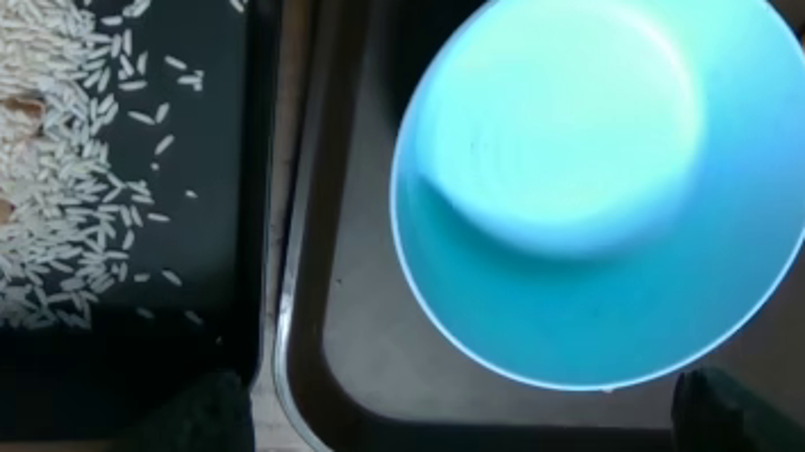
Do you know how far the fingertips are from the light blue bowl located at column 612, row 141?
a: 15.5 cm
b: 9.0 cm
a
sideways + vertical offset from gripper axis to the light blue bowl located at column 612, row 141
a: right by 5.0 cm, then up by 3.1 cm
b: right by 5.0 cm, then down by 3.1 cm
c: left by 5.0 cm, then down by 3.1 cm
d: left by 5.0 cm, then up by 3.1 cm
b
